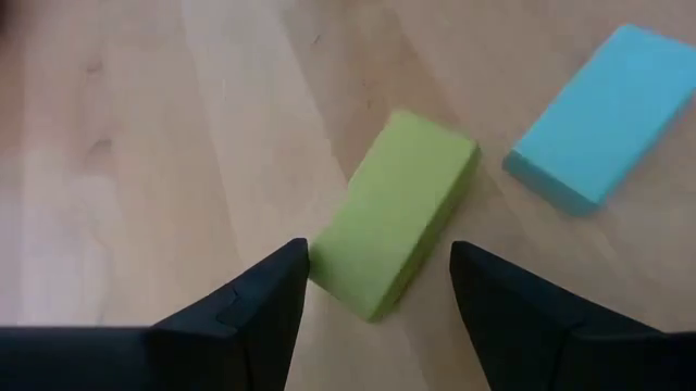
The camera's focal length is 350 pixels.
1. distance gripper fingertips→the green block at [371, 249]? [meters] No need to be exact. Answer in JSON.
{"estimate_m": 0.01}
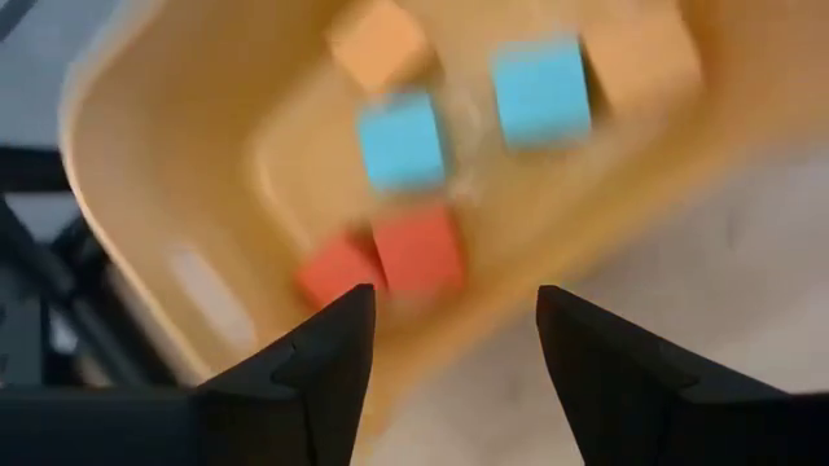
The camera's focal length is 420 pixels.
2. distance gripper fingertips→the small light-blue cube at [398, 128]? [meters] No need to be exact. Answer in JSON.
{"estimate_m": 0.08}
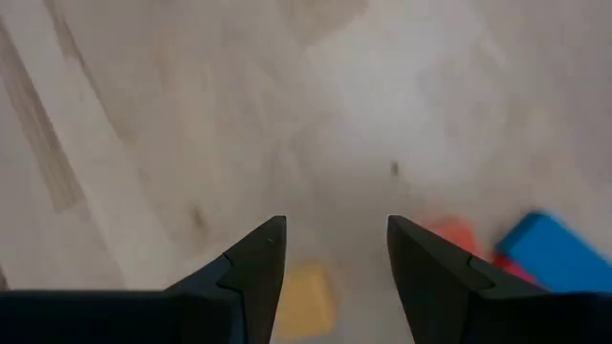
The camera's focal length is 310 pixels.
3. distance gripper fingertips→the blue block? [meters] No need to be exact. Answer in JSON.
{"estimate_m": 0.12}
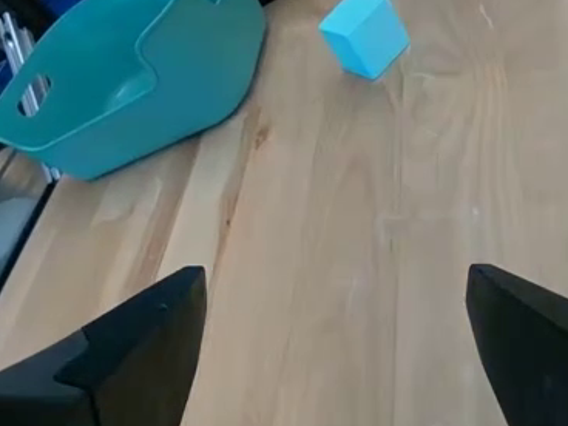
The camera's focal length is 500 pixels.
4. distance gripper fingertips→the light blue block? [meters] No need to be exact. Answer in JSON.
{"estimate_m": 0.17}
